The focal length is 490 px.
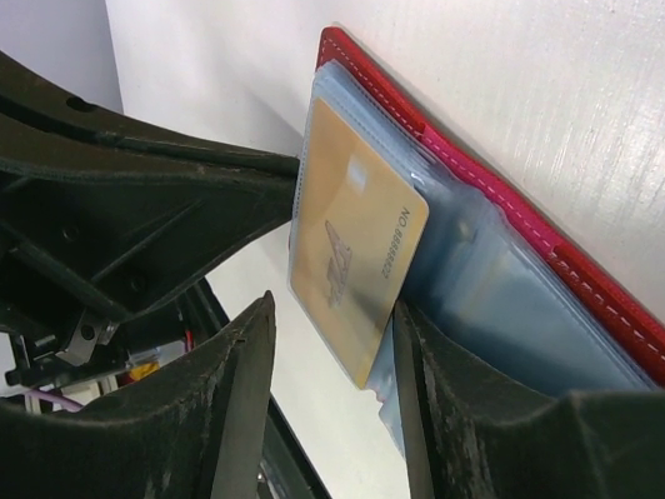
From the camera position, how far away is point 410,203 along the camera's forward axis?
0.120 meters

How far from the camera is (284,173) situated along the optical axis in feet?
0.575

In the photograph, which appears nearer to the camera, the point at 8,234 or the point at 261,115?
the point at 8,234

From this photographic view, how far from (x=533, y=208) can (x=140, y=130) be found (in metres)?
0.130

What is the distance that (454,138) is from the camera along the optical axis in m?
0.118

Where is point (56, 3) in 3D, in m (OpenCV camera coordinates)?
(-0.303, -0.271, 0.545)

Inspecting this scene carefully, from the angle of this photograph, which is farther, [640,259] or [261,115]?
[261,115]

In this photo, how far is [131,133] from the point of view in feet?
0.542

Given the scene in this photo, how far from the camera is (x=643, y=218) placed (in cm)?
8.2

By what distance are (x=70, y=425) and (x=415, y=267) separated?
0.330 feet

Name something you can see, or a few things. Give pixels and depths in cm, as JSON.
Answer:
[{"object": "protruding gold card", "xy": [350, 248], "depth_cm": 14.9}]

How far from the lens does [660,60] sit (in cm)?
7.4

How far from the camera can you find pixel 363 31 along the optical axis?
0.141 m

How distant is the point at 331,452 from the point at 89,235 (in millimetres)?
157

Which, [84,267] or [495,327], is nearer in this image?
[495,327]

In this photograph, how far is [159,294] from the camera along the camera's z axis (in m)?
0.186

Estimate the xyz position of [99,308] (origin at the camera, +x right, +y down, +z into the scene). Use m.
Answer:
(-0.084, 0.021, 0.181)

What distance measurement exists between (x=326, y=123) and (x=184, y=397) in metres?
0.091
